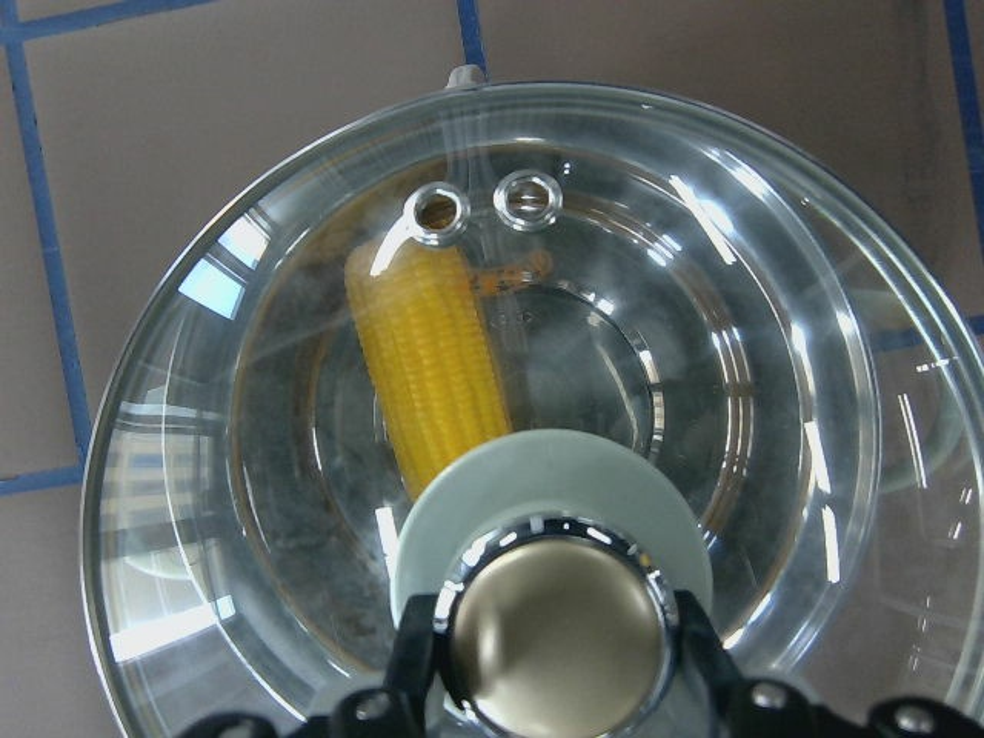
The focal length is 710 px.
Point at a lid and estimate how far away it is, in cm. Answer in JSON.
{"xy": [483, 265], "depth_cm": 25.9}
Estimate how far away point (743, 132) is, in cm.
19.6
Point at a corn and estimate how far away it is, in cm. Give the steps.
Position in the image: (415, 311)
Opposite edges: (371, 377), (488, 344)
Span in pixels = sqrt((488 - 371)**2 + (377 - 344)**2) = 122 px
Actual span ~ 4.6 cm
Distance = focal length * actual span / span in pixels = 710 * 4.6 / 122 = 26.8 cm
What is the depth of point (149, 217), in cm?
37.4
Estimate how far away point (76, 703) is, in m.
0.386
